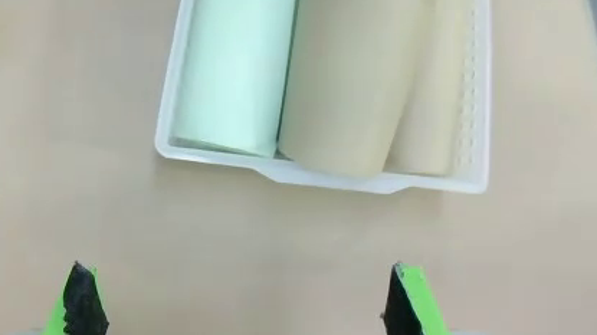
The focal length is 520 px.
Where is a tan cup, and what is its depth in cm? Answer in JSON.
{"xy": [366, 45], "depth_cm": 26.6}
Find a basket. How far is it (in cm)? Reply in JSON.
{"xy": [466, 32], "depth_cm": 34.4}
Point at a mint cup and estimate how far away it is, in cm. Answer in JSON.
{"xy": [239, 22], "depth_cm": 30.0}
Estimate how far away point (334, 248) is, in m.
0.358
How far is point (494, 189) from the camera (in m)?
0.390
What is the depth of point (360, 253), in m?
0.359
